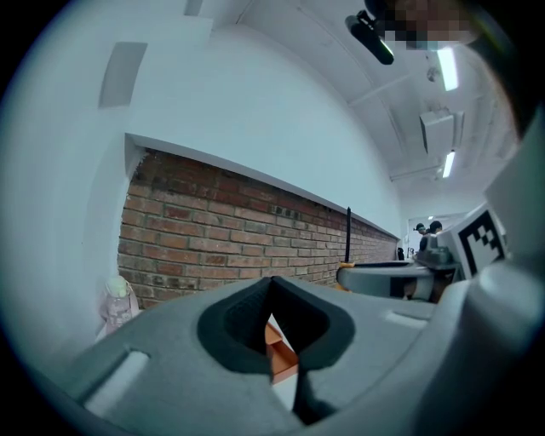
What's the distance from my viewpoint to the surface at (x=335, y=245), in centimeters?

Around 103.0 cm.

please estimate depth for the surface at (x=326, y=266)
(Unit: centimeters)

Close to 94.4 cm.

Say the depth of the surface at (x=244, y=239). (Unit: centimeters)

Depth: 61.2 cm.

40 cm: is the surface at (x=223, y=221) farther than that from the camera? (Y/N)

Y.

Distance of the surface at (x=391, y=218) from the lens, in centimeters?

Roughly 206.3 cm.

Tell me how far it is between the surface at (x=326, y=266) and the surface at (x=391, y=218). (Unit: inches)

It comes to 90.6 in.

